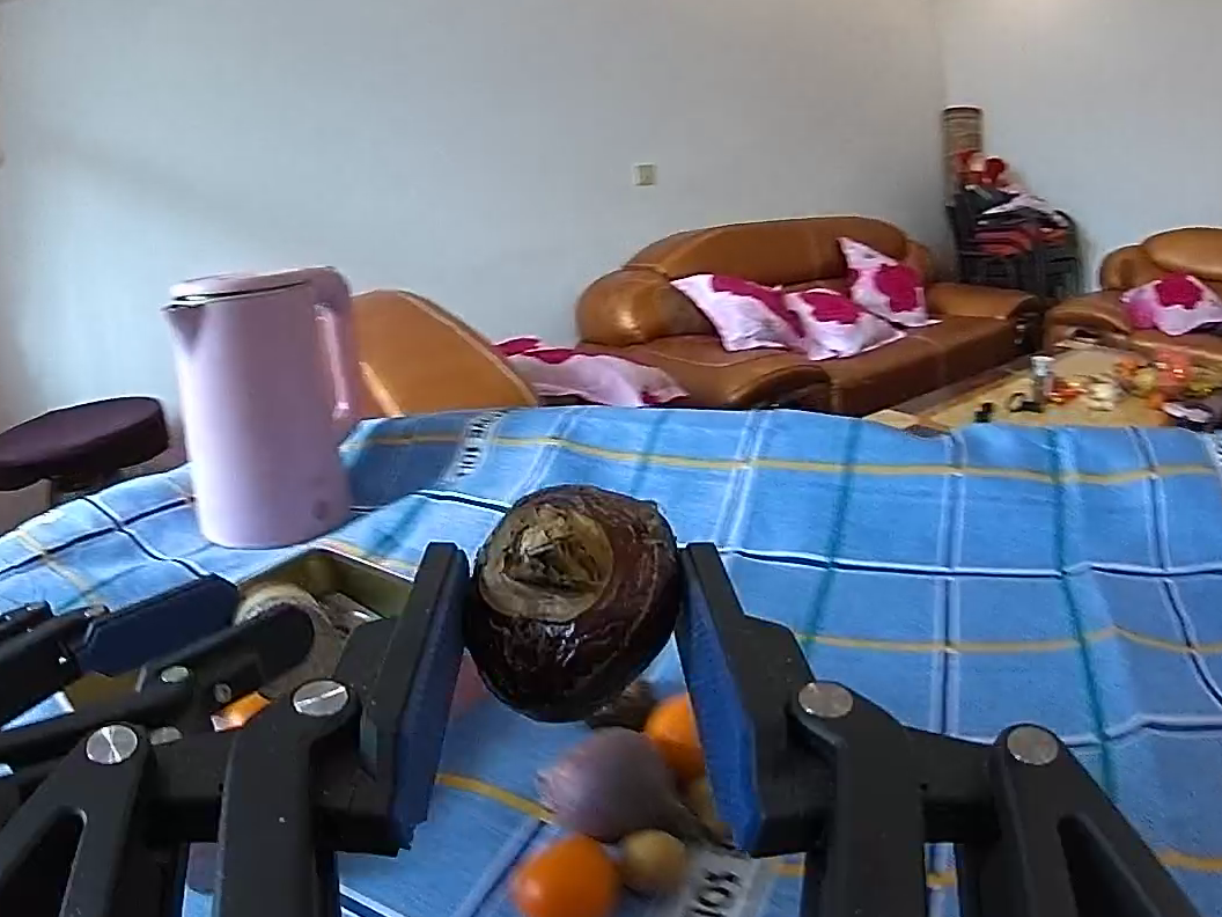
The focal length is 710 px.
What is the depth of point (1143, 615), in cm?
28.6
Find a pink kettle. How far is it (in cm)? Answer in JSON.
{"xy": [264, 346], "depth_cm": 50.7}
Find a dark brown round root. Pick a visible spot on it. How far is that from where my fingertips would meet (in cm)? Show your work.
Where the fingertips would meet: pixel (570, 574), depth ≈ 12.9 cm
Dark brown round root: pixel (572, 602), depth ≈ 10.2 cm
Forward = object depth - fingertip depth = 10.2 - 12.9 = -2.7 cm
Right of the fingertips ≈ 0.0 cm
Down from the fingertips ≈ -0.3 cm
Straight-line distance = √(forward² + right² + down²) = √((-2.7)² + 0.0² + (-0.3)²) = 2.7 cm
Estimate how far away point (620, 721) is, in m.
0.298
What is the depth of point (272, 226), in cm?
223.5
